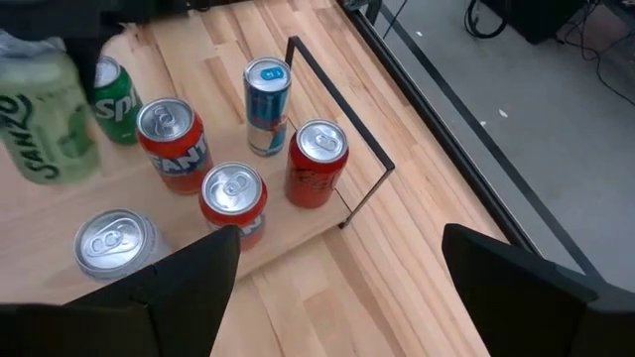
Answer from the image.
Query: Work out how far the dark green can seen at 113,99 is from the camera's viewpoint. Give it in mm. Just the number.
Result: 396
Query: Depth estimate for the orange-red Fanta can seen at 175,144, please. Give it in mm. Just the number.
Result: 318
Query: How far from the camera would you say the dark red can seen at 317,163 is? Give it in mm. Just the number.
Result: 330
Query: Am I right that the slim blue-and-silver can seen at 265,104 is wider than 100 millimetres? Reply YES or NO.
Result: NO
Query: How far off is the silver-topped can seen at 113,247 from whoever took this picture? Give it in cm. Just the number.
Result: 26.3
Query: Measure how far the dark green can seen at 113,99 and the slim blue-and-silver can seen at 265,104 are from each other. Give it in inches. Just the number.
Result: 7.7
